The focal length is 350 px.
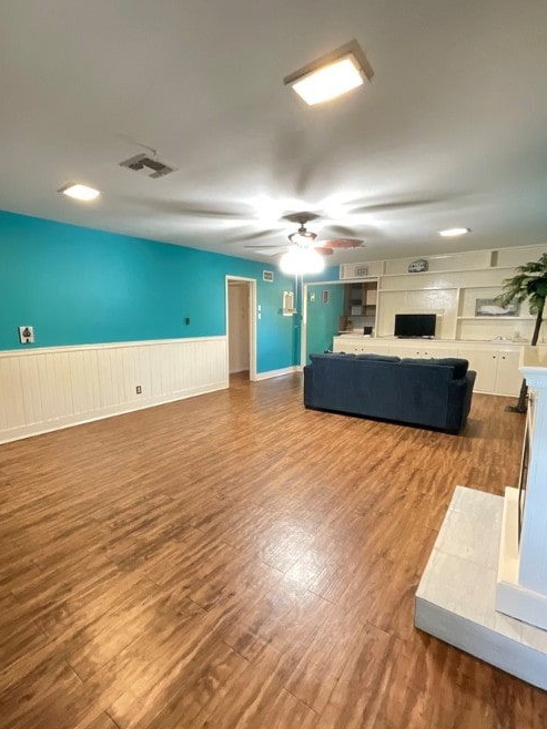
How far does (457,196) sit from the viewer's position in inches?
131

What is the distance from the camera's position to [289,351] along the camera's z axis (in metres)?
8.30

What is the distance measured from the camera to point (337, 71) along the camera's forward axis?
1.58m

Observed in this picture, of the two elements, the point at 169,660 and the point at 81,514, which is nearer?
the point at 169,660

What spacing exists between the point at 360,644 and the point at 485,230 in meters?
5.05

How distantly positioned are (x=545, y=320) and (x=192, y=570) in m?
6.57

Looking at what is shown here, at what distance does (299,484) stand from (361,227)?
10.5ft

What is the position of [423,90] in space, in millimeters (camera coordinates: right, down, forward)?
(711, -1308, 1761)

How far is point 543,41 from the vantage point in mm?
1473

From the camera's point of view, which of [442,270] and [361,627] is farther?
[442,270]

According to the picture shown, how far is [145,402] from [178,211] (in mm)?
2812

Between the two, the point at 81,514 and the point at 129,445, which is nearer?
the point at 81,514

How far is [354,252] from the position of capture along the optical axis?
19.7 feet

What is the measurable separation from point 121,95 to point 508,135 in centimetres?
221

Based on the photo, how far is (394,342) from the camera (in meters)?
6.80

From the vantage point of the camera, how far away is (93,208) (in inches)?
140

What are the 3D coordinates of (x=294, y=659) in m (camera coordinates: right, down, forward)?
(0.08, 1.21, 1.39)

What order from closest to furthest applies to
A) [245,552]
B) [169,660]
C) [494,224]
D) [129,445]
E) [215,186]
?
[169,660], [245,552], [215,186], [129,445], [494,224]

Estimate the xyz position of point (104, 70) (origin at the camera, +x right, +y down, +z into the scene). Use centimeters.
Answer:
(-74, -128, 156)

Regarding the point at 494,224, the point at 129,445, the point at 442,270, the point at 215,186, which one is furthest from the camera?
the point at 442,270

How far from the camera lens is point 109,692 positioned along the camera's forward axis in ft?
4.06

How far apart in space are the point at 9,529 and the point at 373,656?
2.28 meters

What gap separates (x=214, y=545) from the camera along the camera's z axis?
208 centimetres
